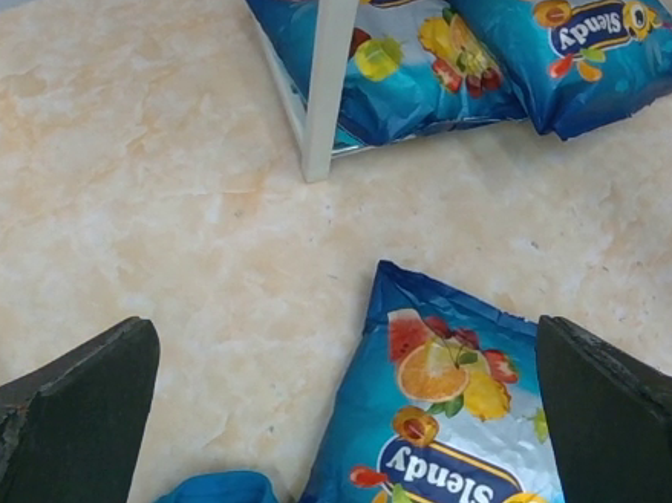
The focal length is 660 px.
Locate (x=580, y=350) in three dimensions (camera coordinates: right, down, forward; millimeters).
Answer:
(45, 19, 122)

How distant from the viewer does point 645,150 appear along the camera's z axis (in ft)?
1.808

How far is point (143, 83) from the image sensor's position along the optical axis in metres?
0.530

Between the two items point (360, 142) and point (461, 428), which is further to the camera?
point (360, 142)

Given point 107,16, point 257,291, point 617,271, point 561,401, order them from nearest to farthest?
1. point 561,401
2. point 257,291
3. point 617,271
4. point 107,16

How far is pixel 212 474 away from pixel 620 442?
327 mm

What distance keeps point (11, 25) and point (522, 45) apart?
40.9 cm

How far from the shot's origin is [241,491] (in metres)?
0.390

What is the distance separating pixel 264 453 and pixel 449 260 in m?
0.191

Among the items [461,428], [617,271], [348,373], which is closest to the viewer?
[461,428]

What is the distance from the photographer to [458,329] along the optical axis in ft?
1.446

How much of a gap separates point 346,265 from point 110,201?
0.583ft

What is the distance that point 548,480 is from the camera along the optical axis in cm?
38.5

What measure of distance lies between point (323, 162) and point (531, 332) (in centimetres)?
19.1

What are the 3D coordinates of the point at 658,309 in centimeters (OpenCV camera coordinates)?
(24.1, 4.4, 48.8)

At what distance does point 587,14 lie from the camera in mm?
487

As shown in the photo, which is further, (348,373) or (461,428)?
(348,373)

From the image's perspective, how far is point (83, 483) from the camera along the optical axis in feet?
0.351

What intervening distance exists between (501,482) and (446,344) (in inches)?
3.50

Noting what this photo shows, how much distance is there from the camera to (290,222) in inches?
19.29

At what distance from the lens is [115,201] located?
1.586 feet

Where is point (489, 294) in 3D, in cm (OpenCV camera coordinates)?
(11.1, 3.1, 48.1)
